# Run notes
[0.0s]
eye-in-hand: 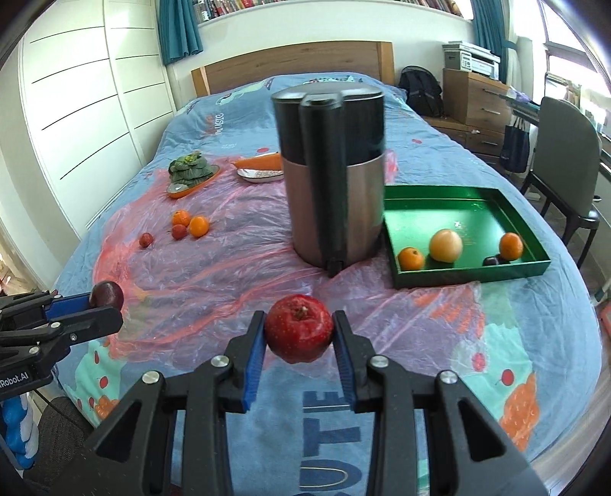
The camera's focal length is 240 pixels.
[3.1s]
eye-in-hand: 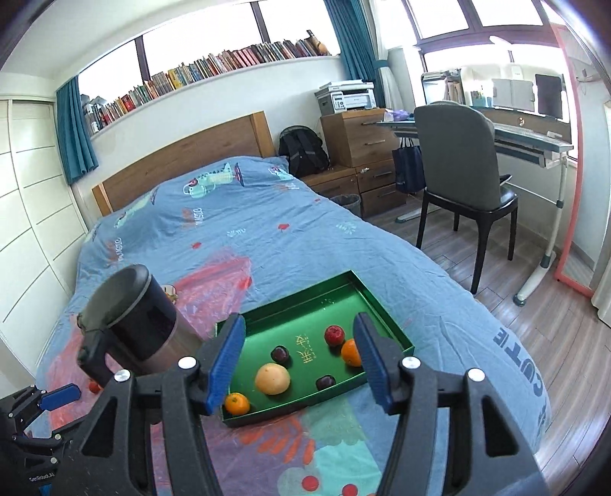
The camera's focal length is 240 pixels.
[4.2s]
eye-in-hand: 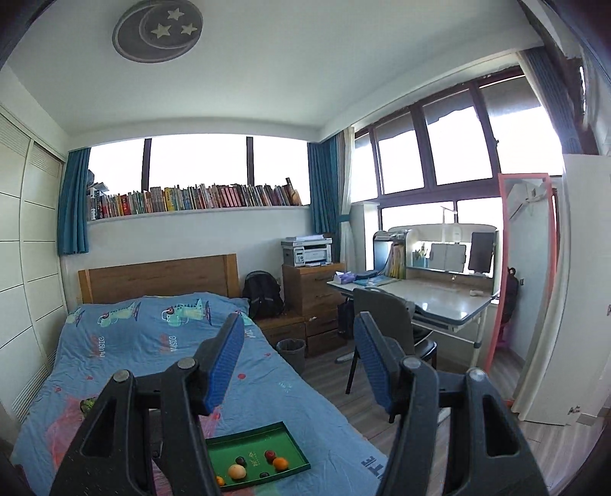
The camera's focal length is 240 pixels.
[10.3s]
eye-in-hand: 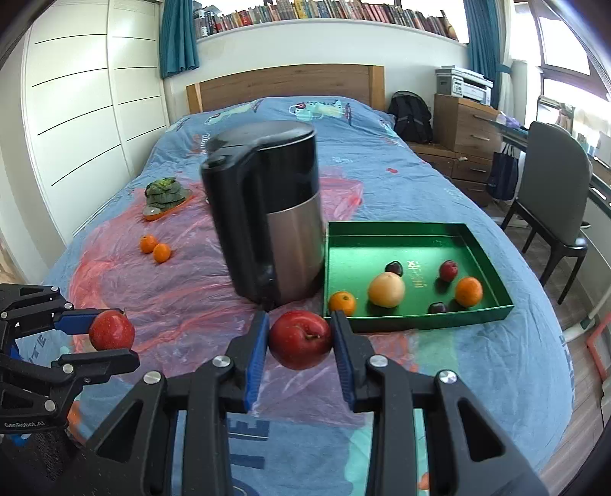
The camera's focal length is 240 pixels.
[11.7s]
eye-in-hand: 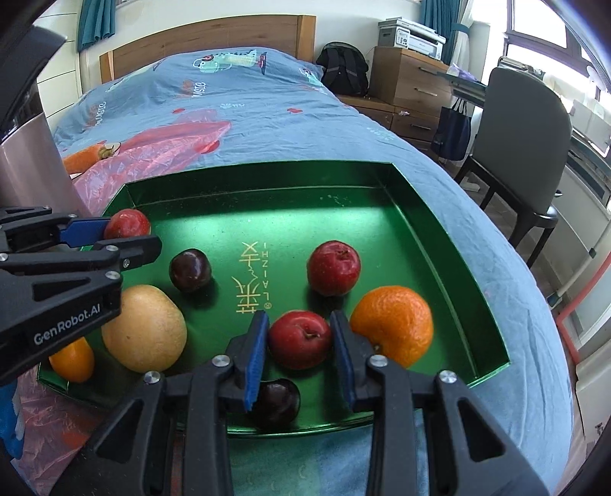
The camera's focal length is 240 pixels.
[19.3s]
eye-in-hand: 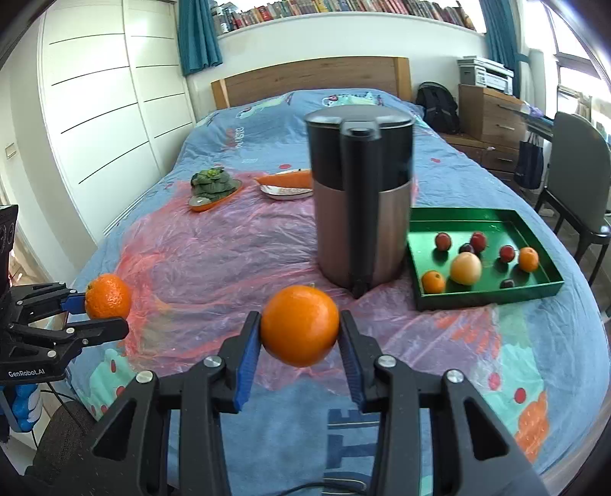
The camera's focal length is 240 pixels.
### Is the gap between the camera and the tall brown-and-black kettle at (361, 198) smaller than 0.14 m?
No.

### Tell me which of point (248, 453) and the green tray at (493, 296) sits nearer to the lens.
point (248, 453)

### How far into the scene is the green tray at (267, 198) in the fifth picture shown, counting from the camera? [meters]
0.222

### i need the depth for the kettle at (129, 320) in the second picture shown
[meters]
0.215

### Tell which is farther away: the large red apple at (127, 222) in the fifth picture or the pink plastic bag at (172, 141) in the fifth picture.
pink plastic bag

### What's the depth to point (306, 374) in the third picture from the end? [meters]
0.238

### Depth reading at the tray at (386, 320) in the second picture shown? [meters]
0.359

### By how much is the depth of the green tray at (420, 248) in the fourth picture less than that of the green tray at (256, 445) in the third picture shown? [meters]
0.181

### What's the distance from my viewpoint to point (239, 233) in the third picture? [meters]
2.115

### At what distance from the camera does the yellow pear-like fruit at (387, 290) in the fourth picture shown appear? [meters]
0.294

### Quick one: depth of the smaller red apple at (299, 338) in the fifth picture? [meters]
0.101

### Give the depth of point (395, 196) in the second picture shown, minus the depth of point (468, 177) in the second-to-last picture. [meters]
0.417

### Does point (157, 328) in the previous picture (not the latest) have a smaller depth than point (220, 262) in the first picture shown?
Yes.

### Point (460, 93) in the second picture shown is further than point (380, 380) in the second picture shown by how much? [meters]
0.862

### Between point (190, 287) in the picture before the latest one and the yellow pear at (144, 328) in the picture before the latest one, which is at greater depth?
point (190, 287) in the picture before the latest one

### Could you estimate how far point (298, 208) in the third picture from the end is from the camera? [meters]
0.255

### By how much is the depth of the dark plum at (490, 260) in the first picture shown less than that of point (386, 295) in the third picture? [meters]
0.839

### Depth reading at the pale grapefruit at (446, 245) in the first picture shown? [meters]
0.278

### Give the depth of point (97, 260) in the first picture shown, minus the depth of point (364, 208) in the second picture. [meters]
-1.335

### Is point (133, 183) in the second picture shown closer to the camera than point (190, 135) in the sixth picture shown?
No.

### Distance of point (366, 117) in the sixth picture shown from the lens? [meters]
0.191

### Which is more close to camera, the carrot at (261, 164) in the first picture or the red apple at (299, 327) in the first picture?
red apple

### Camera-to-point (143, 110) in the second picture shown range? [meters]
1.267

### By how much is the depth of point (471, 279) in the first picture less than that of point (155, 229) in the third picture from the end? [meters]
0.268

